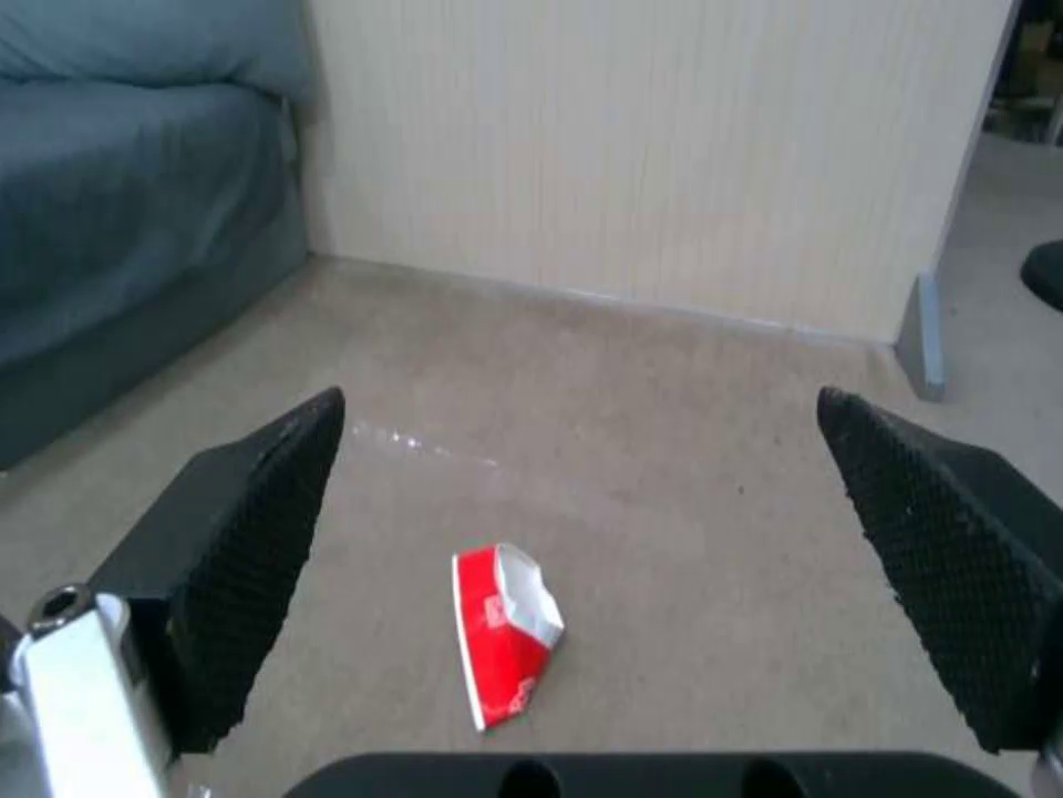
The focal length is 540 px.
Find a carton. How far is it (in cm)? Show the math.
Location: (504, 632)
Edges: (458, 642), (564, 624)
Apparent size = √((564 − 458)² + (642 − 624)²) = 108 px
Real size ≈ 10.8 cm
Depth = focal length × real size / apparent size = 540 × 10.8 / 108 = 54.0 cm
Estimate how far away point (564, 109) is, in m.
0.968
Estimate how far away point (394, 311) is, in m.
1.058
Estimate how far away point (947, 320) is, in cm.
104.1
